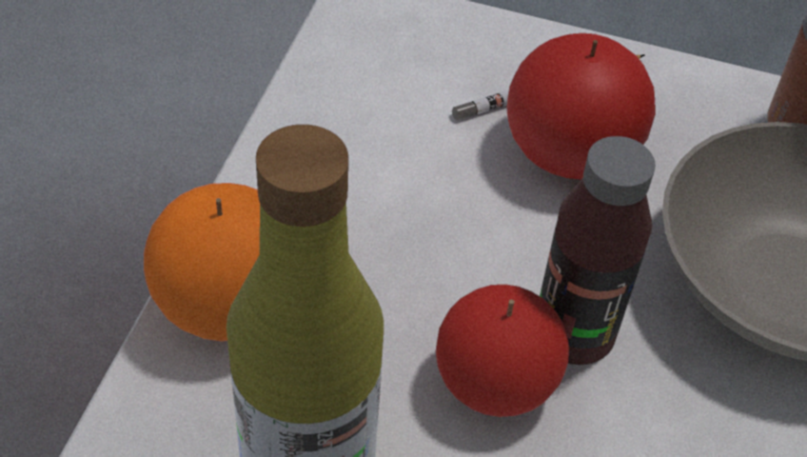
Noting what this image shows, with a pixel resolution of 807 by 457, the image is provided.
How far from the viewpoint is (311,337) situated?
0.430 m

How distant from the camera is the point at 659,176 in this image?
0.709 m

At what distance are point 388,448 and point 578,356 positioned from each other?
10.9 cm

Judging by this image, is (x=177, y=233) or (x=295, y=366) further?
(x=177, y=233)

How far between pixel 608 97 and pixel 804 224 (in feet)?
0.459

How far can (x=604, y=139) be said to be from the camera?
0.543 meters

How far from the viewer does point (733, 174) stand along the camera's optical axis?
0.680 metres

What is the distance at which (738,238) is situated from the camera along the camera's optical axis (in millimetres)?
675

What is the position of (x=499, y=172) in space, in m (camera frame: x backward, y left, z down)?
(-0.704, -0.056, -0.032)

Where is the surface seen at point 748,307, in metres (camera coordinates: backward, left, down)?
(-0.645, -0.184, 0.042)

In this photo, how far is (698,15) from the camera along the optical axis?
1028mm

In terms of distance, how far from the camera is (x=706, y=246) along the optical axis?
0.665 m

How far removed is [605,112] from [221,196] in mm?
211

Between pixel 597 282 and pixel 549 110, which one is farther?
pixel 549 110

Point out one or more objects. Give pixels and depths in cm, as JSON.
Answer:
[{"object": "bottle", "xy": [600, 247], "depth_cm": 55.0}]

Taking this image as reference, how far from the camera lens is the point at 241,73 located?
1722mm

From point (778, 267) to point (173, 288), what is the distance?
0.328 m

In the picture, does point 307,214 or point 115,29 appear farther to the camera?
point 115,29
